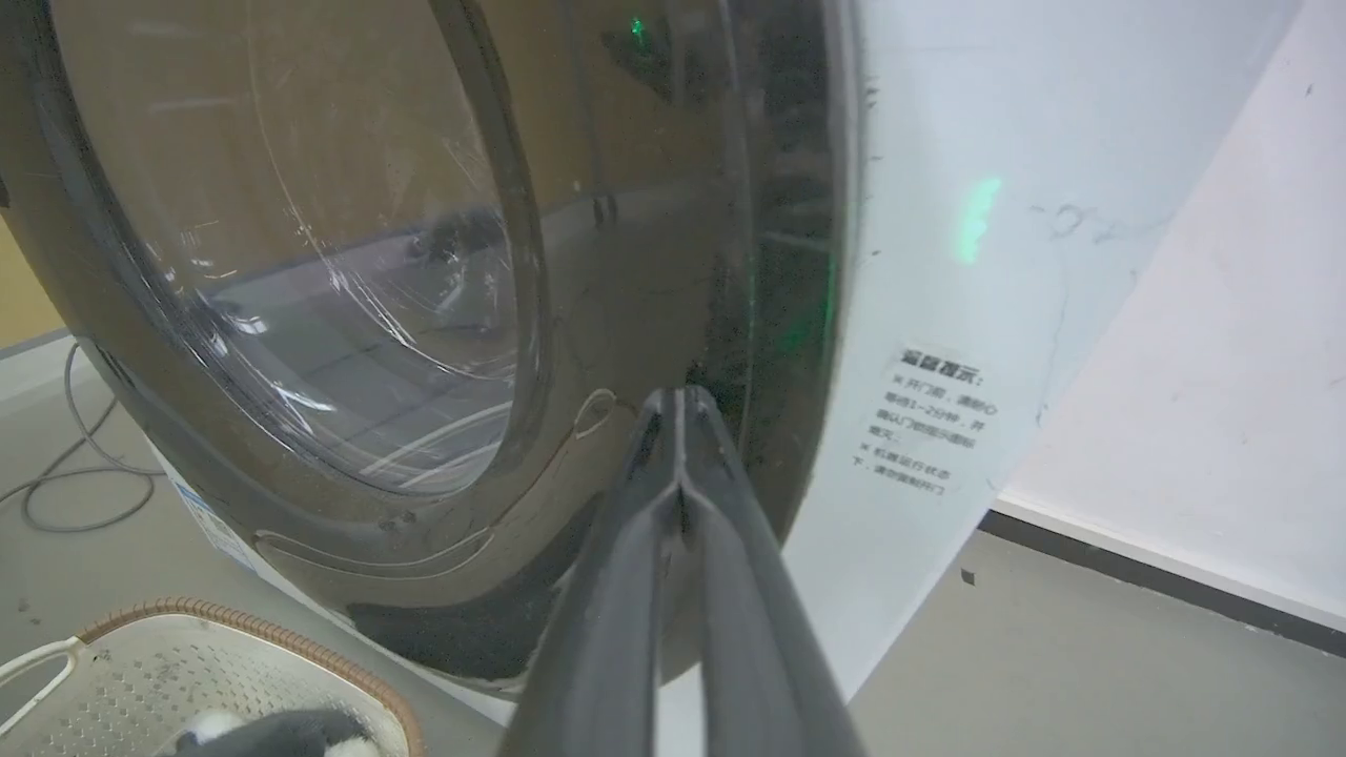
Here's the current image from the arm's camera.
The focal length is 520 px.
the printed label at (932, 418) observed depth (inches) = 7
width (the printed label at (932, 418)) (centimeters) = 3
